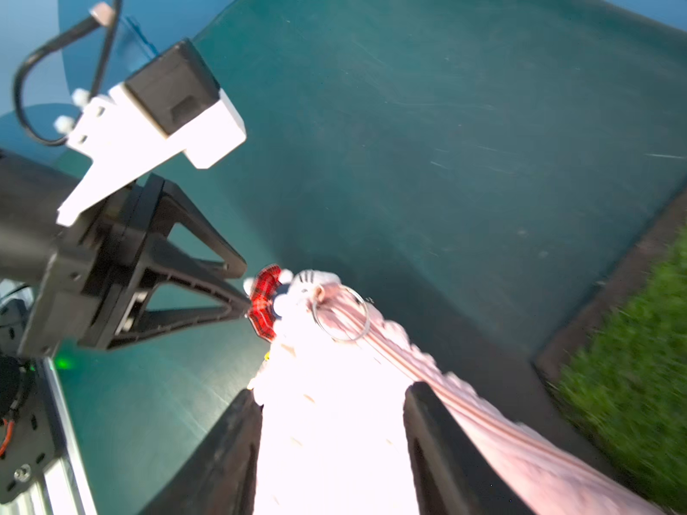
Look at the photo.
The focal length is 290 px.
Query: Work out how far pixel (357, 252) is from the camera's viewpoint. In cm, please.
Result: Close to 29.2 cm.
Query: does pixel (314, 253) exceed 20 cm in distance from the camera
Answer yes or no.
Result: yes
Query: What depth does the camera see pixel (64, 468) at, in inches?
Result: It's about 11.0 in away.
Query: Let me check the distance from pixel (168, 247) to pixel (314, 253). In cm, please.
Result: I get 16.4 cm.
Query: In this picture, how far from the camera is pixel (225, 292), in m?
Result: Estimated at 0.171 m.
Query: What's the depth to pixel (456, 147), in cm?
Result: The depth is 30.6 cm.
